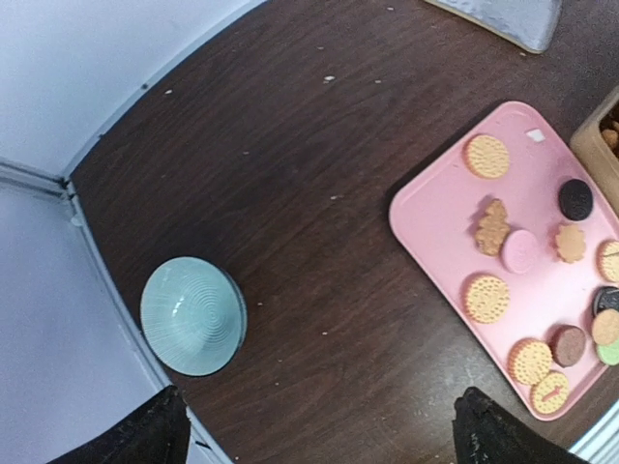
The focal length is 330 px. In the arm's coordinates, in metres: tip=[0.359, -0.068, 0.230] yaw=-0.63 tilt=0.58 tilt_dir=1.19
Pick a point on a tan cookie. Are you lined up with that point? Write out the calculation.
Tan cookie: at (486, 154)
Spot straight below the gripper: (357, 325)
Error right in the image ~ 0.136 m
Error up in the image ~ 0.168 m
Image right, in the arm's axes = (cos(yaw), sin(yaw)) = (cos(-0.63), sin(-0.63)) = (0.808, -0.589)
Image up, in the arm's axes = (-sin(yaw), cos(yaw)) = (0.589, 0.808)
Move = error right * image right + error up * image up = 0.136 * (0.808, -0.589) + 0.168 * (0.589, 0.808) = (0.209, 0.056) m
Goal = tip + move = (0.359, -0.068) + (0.209, 0.056) = (0.568, -0.012) m
Distance to move = sqrt(0.209**2 + 0.056**2) = 0.216 m
Lined up (within 0.02 m)? 0.216 >= 0.02, so no
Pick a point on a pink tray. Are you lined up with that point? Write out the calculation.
Pink tray: at (435, 213)
Spot straight below the gripper: (357, 325)
Error right in the image ~ 0.078 m
Error up in the image ~ 0.109 m
Image right, in the arm's axes = (cos(yaw), sin(yaw)) = (cos(-0.63), sin(-0.63)) = (0.808, -0.589)
Image up, in the arm's axes = (-sin(yaw), cos(yaw)) = (0.589, 0.808)
Move = error right * image right + error up * image up = 0.078 * (0.808, -0.589) + 0.109 * (0.589, 0.808) = (0.127, 0.042) m
Goal = tip + move = (0.359, -0.068) + (0.127, 0.042) = (0.486, -0.026) m
Distance to move = sqrt(0.127**2 + 0.042**2) = 0.134 m
Lined up (within 0.02 m)? 0.134 >= 0.02, so no
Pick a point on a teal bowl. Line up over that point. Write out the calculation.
Teal bowl: at (194, 309)
Spot straight below the gripper: (357, 325)
Error right in the image ~ -0.160 m
Error up in the image ~ 0.013 m
Image right, in the arm's axes = (cos(yaw), sin(yaw)) = (cos(-0.63), sin(-0.63)) = (0.808, -0.589)
Image up, in the arm's axes = (-sin(yaw), cos(yaw)) = (0.589, 0.808)
Move = error right * image right + error up * image up = -0.160 * (0.808, -0.589) + 0.013 * (0.589, 0.808) = (-0.122, 0.105) m
Goal = tip + move = (0.359, -0.068) + (-0.122, 0.105) = (0.237, 0.037) m
Distance to move = sqrt((-0.122)**2 + 0.105**2) = 0.161 m
Lined up to begin with (within 0.02 m)? 0.161 >= 0.02, so no
